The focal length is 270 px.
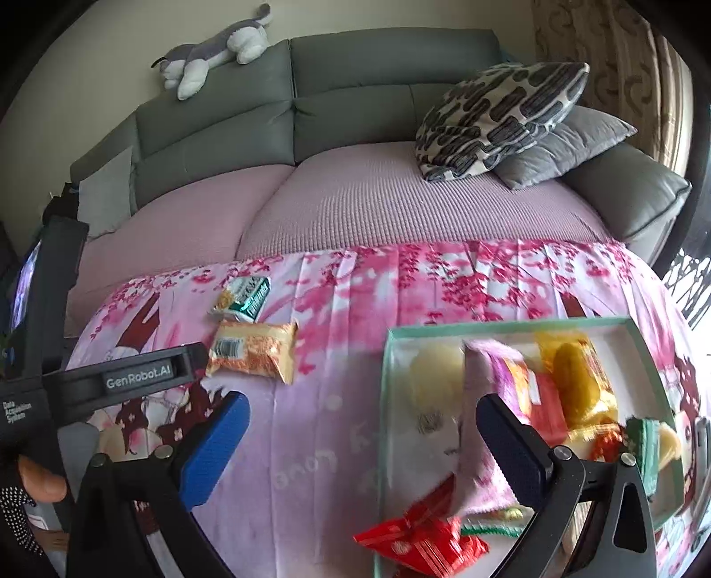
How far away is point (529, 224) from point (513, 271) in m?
0.142

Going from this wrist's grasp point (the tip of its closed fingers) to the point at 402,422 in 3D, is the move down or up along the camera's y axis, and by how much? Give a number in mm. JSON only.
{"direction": "down", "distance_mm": 47}

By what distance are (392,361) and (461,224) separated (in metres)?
0.269

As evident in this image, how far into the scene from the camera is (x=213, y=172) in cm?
78.9

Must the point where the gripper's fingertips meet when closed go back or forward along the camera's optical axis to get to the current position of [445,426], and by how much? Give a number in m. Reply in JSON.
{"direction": "forward", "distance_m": 0.035}

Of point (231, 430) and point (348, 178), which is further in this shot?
point (348, 178)

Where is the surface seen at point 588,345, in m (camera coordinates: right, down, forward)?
(0.193, 0.027, 0.172)

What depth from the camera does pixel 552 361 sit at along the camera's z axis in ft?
0.663

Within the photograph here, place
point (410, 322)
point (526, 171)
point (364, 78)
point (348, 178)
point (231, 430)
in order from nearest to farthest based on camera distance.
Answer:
1. point (231, 430)
2. point (410, 322)
3. point (526, 171)
4. point (348, 178)
5. point (364, 78)

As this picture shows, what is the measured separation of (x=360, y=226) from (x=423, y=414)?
1.027ft

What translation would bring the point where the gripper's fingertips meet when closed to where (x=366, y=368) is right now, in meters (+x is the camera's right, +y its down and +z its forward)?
(0.004, 0.013, 0.115)

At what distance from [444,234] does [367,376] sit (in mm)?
251

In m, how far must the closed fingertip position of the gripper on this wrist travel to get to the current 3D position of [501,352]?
0.084

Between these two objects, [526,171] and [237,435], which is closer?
[237,435]

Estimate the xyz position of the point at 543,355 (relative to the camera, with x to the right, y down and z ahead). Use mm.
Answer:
(168, 38, 209)

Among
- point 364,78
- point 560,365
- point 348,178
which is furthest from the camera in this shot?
point 364,78

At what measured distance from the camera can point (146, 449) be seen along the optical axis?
0.197 m

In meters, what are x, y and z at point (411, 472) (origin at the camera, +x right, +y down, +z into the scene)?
(0.038, 0.117, 0.176)

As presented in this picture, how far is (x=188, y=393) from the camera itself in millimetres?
242

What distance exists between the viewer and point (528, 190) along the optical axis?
41.6cm

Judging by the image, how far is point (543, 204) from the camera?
0.394 meters

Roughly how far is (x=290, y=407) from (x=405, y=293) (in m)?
0.168

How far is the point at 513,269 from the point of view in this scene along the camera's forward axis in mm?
306

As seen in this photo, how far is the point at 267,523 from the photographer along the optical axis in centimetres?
15.8

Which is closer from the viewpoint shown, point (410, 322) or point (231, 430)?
point (231, 430)

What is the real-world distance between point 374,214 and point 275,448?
35.7 centimetres

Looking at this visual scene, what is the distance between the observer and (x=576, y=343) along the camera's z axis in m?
0.178
